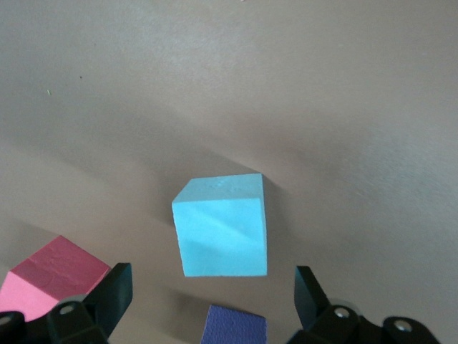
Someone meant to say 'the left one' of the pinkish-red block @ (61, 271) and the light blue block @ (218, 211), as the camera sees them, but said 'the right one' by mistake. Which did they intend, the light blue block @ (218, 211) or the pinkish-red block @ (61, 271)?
the pinkish-red block
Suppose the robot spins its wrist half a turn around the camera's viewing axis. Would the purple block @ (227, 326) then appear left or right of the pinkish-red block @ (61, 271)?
left
